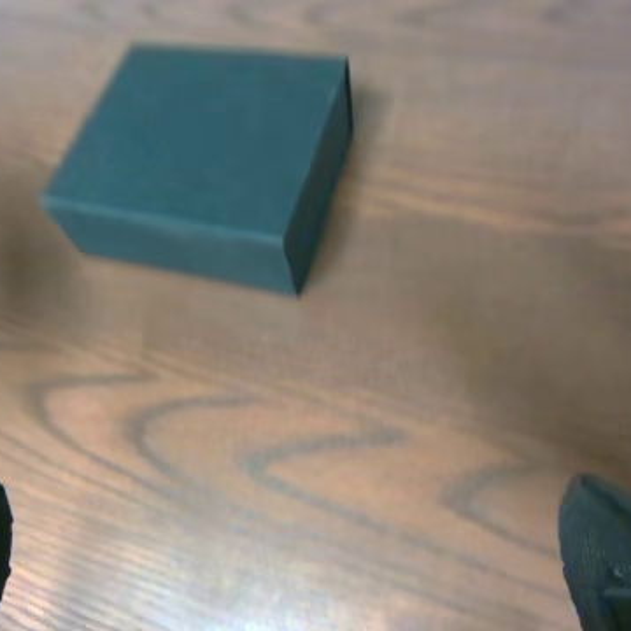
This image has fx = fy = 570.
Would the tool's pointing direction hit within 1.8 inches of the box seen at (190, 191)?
No.
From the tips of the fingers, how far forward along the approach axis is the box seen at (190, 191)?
34.0 centimeters.
